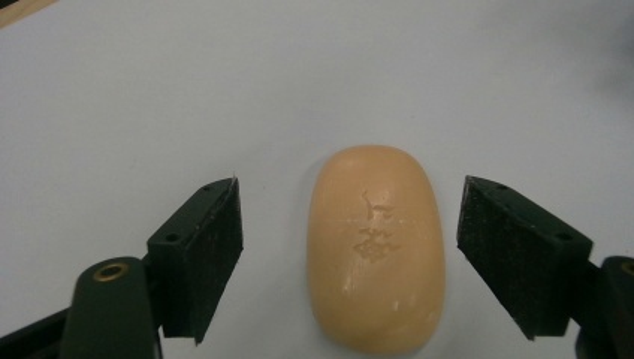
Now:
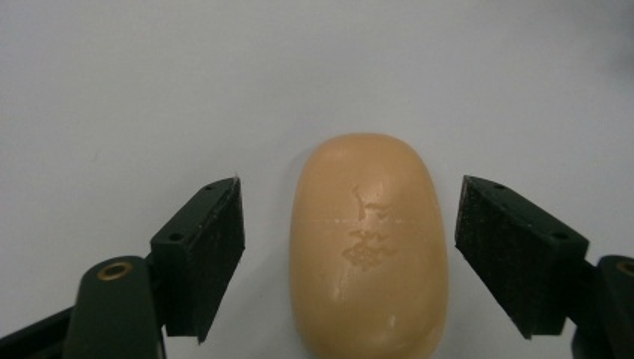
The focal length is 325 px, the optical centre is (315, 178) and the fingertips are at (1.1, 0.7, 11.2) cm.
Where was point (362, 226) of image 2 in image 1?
[370, 225]
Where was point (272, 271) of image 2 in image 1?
[291, 264]
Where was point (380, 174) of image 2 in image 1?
[386, 180]
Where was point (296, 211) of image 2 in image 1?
[313, 213]
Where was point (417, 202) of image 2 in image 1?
[419, 205]
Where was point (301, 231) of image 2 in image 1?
[317, 229]
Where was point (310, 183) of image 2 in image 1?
[324, 188]
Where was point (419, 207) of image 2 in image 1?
[420, 209]
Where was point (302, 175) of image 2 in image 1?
[317, 182]
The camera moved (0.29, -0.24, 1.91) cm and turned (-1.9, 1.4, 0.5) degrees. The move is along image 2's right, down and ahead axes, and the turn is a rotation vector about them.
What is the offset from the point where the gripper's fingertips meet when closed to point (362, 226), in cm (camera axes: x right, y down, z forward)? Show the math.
Same point in image 1: (370, 225)
Lens distortion: small, but the point shifts too little to triangulate reliably
Estimated depth ≈ 11.4 cm
Right of the camera = (x - centre x) × depth / focal length = (362 - 315) × 11.4 / 325 = 1.6 cm
Down from the camera = (y - centre y) × depth / focal length = (226 - 178) × 11.4 / 325 = 1.7 cm
Offset = (right, down, depth) - fingertips = (1.6, 1.7, 11.4) - (1.1, 0.7, 11.2) = (0.5, 1.0, 0.2) cm
Is that point where the fingertips would close? yes
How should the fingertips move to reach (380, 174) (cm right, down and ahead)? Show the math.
Same point in image 1: (386, 180)
Lens distortion: small
Without the rotation = (386, 180) rotated by (1.9, -1.4, -0.5) degrees = (378, 169)
Shift in y = 169 - 174 = -5 px, too small to triangulate
Estimated depth ≈ 12.5 cm
Right of the camera = (x - centre x) × depth / focal length = (380 - 315) × 12.5 / 325 = 2.5 cm
Down from the camera = (y - centre y) × depth / focal length = (174 - 178) × 12.5 / 325 = -0.2 cm
Offset = (right, down, depth) - fingertips = (2.5, -0.2, 12.5) - (1.1, 0.7, 11.2) = (1.4, -0.9, 1.3) cm
Is that point where the fingertips would close? maybe
